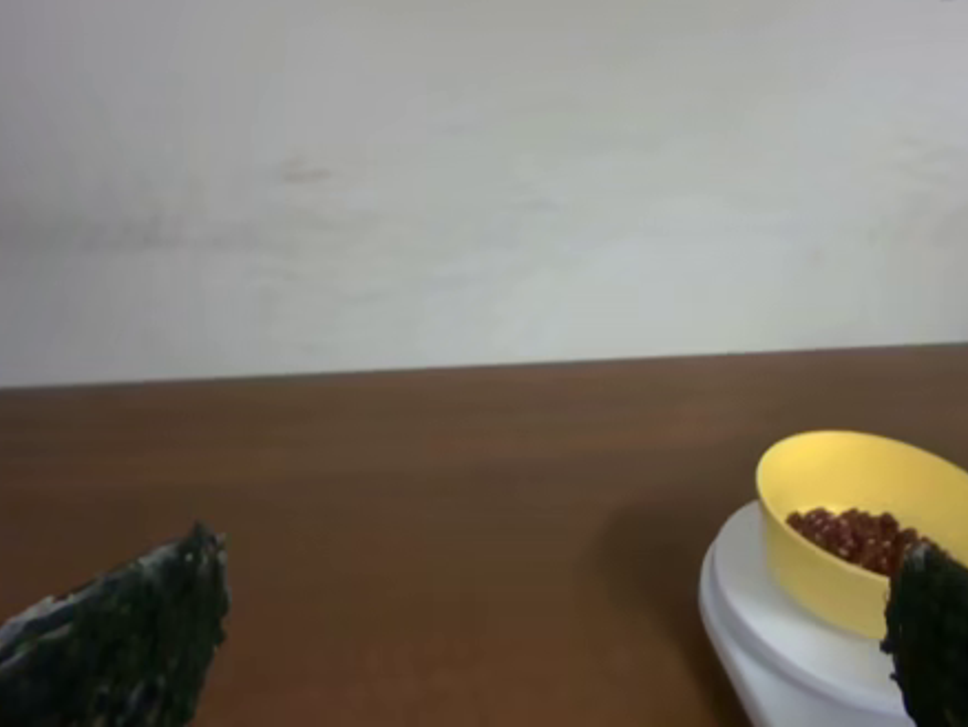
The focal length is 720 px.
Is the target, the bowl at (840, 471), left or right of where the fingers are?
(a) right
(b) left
a
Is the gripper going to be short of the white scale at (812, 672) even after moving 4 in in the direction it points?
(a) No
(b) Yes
b
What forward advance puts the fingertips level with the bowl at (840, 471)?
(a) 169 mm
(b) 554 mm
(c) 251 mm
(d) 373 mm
c
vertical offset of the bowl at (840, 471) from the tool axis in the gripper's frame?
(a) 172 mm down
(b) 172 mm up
a
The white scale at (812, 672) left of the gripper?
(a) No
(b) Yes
a
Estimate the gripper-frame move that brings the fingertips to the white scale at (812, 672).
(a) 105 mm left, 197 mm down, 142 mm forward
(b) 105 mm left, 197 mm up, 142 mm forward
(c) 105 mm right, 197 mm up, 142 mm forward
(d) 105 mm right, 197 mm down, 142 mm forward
d
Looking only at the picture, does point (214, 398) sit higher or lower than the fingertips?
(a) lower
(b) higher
b
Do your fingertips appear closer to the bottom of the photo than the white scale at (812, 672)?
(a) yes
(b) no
b
